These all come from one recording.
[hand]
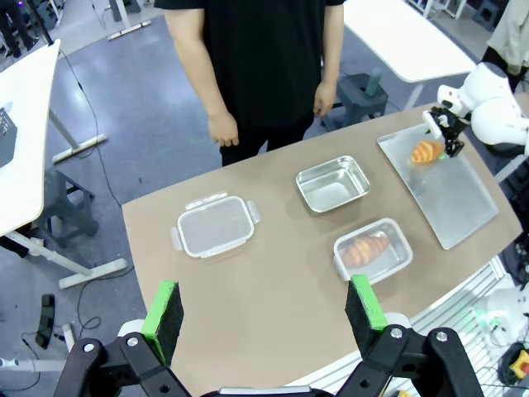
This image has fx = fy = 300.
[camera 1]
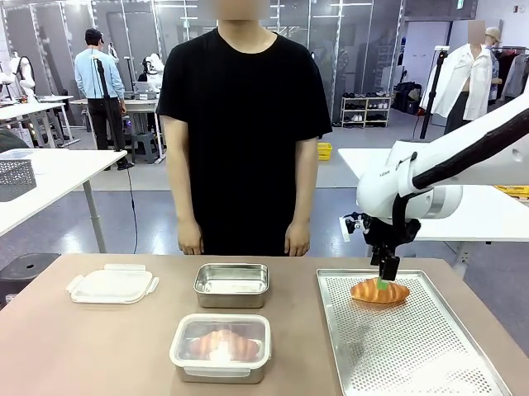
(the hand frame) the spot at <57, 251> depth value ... 163.8 cm
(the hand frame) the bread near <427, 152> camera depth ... 84.3 cm
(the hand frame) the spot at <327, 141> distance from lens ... 90.1 cm
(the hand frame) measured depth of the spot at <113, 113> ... 209.6 cm
